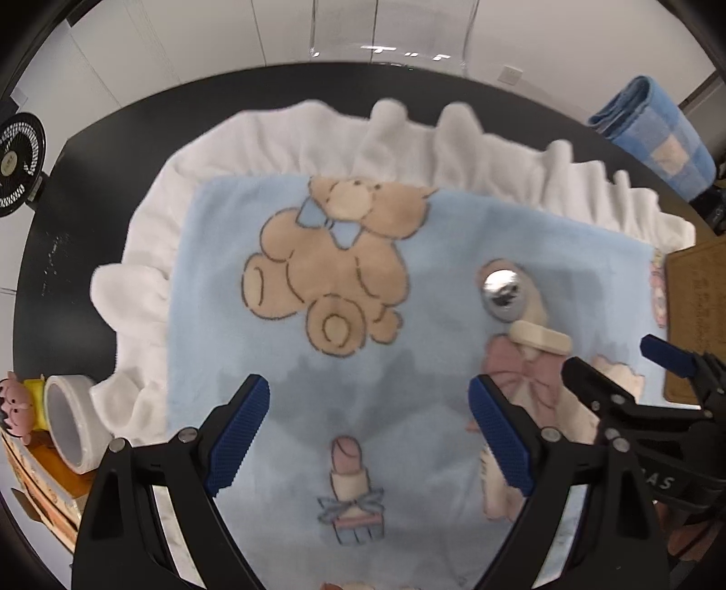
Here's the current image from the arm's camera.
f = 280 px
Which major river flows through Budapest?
The Danube
Give me the range from the camera to the bar seen at (539, 337). I need it in mm. No need to be exact. Answer in a sentence.
I'd say 186mm.
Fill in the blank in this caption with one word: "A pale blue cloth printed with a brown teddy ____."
Bear
Could you estimate how far point (202, 121) is from the camera in mm? No need to be exact. Answer in a sentence.
I'd estimate 211mm.
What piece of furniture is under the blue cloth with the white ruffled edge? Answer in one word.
Table
How far away from the viewer does point (185, 265) sit in mm? No need to be exact. Answer in a sentence.
It's roughly 171mm from the lens.
What's the front-to-back distance from point (242, 421) to point (240, 154), relative to the camera in mm? No need to be exact. Answer in a sentence.
It's 107mm deeper.
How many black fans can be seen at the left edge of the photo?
One
